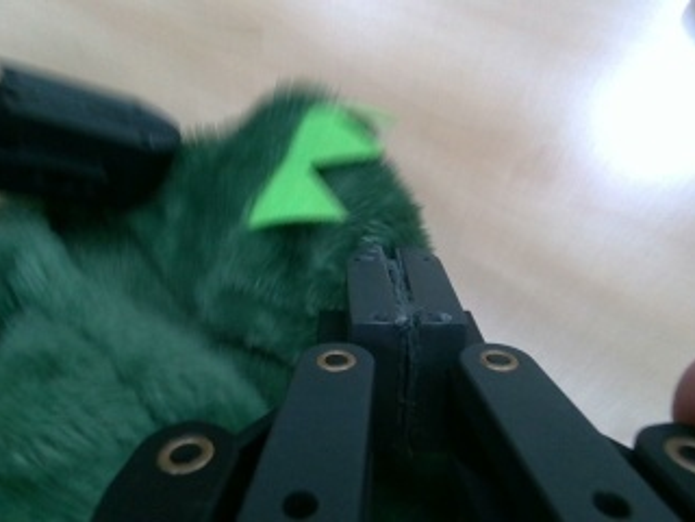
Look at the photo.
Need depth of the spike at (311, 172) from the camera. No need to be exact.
9 cm
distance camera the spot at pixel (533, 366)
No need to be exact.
7 cm
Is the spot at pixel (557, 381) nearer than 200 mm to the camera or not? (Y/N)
Y
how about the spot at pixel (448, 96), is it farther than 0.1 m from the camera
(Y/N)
Y
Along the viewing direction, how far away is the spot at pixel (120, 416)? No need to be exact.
8 cm
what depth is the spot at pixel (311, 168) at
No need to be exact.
9 cm
